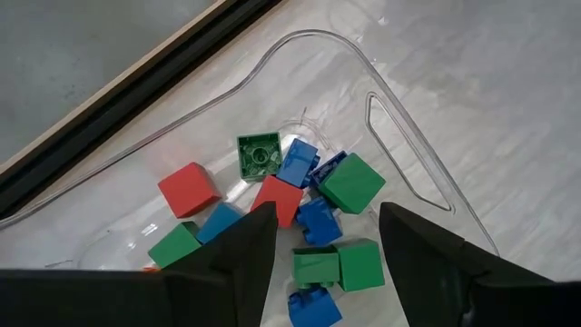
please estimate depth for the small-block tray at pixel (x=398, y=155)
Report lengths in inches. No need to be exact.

The z-distance from the camera to the small-block tray at pixel (x=398, y=155) is 10 in.

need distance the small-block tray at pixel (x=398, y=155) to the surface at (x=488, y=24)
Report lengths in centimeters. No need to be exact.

The distance of the small-block tray at pixel (x=398, y=155) from the surface at (x=488, y=24) is about 16 cm.

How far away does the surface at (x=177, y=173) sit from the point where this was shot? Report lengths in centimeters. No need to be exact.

In this image, the depth of the surface at (x=177, y=173) is roughly 21 cm.

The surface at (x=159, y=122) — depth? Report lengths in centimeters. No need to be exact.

From the viewpoint of this photo, the surface at (x=159, y=122) is 25 cm away.

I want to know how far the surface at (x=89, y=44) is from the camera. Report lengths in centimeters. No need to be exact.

The estimated depth of the surface at (x=89, y=44) from the camera is 26 cm.

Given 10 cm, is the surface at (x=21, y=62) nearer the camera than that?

No.

